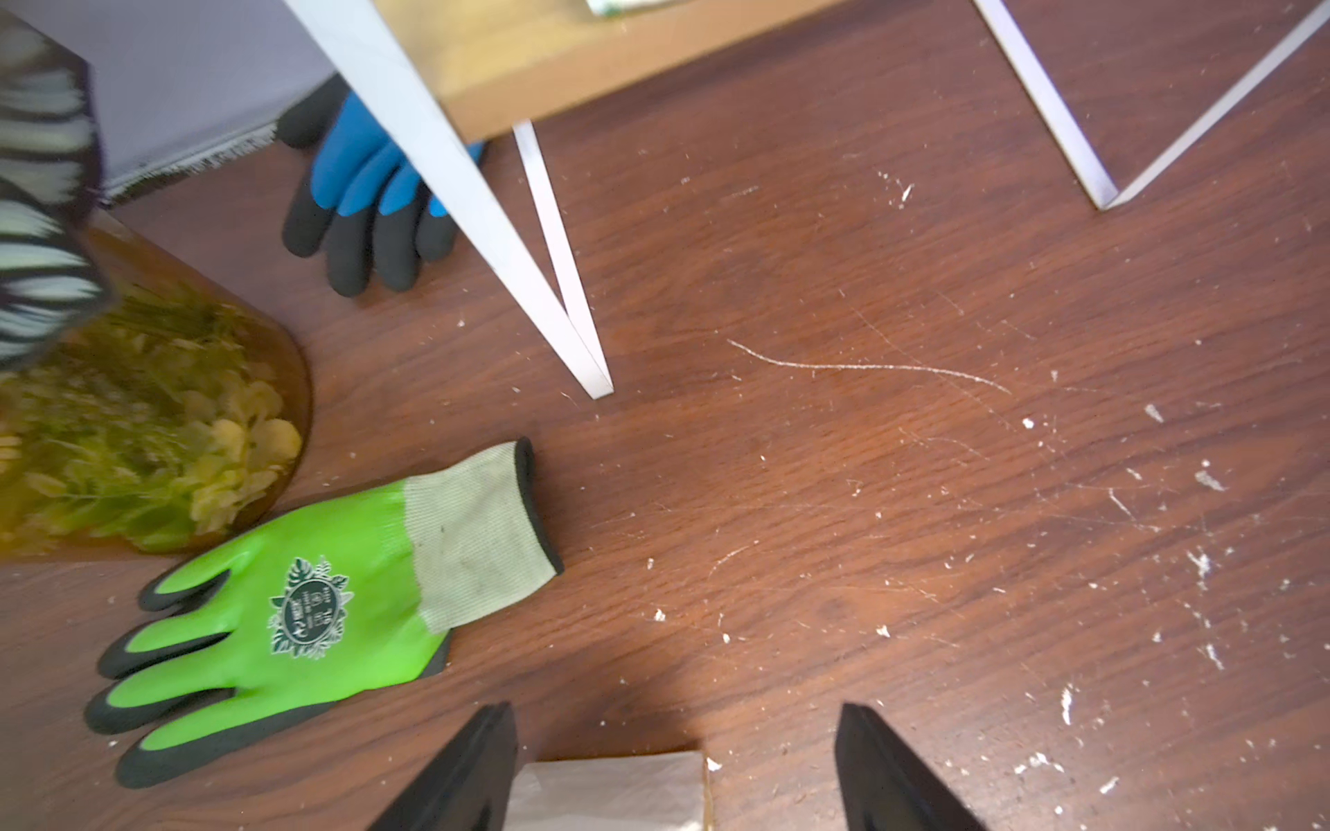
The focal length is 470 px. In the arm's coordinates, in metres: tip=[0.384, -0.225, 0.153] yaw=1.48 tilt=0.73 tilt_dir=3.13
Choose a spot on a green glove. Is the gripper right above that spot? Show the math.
Green glove: at (325, 604)
Spot straight below the gripper: (685, 632)
Gap right in the image ~ -0.175 m
Gap up in the image ~ 0.013 m
Image right, in the arm's axes = (cos(yaw), sin(yaw)) = (cos(1.48), sin(1.48)) = (0.091, 0.996)
Image up, in the arm's axes = (-sin(yaw), cos(yaw)) = (-0.996, 0.091)
Move = gap right * image right + gap up * image up = -0.175 * (0.091, 0.996) + 0.013 * (-0.996, 0.091) = (-0.029, -0.173) m
Goal = tip + move = (0.384, -0.225) + (-0.029, -0.173) = (0.355, -0.398) m
Length of the move = sqrt((-0.029)**2 + (-0.173)**2) = 0.175 m
Lined up (within 0.02 m)? 0.175 >= 0.02, so no
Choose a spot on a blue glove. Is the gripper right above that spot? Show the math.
Blue glove: at (362, 206)
Spot straight below the gripper: (685, 632)
Gap right in the image ~ -0.174 m
Gap up in the image ~ 0.211 m
Image right, in the arm's axes = (cos(yaw), sin(yaw)) = (cos(1.48), sin(1.48)) = (0.091, 0.996)
Image up, in the arm's axes = (-sin(yaw), cos(yaw)) = (-0.996, 0.091)
Move = gap right * image right + gap up * image up = -0.174 * (0.091, 0.996) + 0.211 * (-0.996, 0.091) = (-0.226, -0.154) m
Goal = tip + move = (0.384, -0.225) + (-0.226, -0.154) = (0.158, -0.379) m
Length of the move = sqrt((-0.226)**2 + (-0.154)**2) = 0.273 m
Lined up (within 0.02 m)? 0.273 >= 0.02, so no
